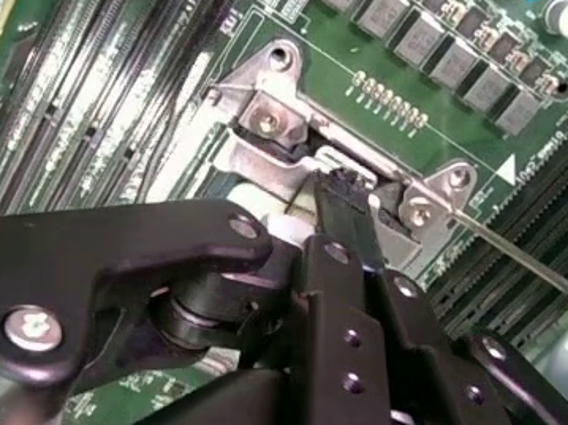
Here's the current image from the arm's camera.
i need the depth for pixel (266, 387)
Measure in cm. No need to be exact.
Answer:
8 cm
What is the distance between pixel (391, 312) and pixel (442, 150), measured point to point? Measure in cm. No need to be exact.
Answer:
6 cm
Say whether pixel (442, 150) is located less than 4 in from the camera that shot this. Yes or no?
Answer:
no
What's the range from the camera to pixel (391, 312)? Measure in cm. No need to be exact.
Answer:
12 cm
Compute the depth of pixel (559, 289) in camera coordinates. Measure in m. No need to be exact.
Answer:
0.18 m
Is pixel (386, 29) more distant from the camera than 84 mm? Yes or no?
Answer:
yes
